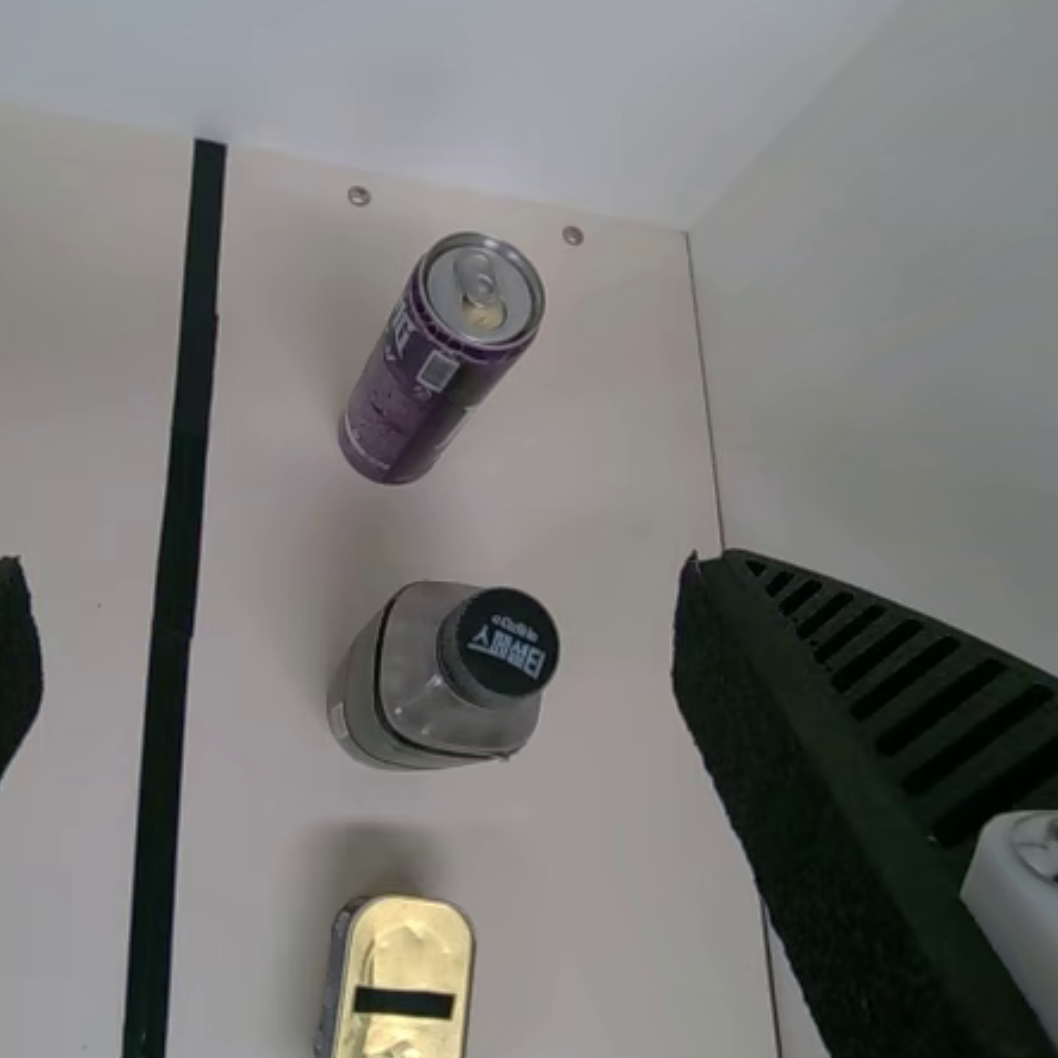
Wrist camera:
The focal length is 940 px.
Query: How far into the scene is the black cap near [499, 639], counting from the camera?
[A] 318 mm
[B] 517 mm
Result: [A] 318 mm
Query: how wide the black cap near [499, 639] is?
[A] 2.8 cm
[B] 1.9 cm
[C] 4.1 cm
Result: [C] 4.1 cm
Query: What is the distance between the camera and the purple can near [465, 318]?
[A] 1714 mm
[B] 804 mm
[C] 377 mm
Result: [C] 377 mm
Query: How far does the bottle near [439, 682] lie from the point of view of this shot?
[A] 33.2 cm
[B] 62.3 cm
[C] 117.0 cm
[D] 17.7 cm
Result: [A] 33.2 cm
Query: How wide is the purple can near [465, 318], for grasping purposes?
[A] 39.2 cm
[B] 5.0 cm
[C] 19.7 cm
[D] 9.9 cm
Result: [B] 5.0 cm
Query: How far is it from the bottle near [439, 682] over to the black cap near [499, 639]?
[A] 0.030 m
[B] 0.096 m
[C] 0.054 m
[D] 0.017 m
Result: [A] 0.030 m
